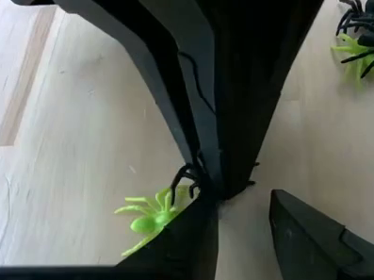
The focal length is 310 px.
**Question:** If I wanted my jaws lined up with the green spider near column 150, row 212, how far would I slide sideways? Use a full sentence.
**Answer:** The sideways correction needed to align the end effector with the green spider near column 150, row 212 is 3.6 centimetres to the left.

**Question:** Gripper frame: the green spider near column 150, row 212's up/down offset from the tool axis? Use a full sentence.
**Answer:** In the tool frame, the up-or-down offset from the tool line to the green spider near column 150, row 212 is 0.7 centimetres down.

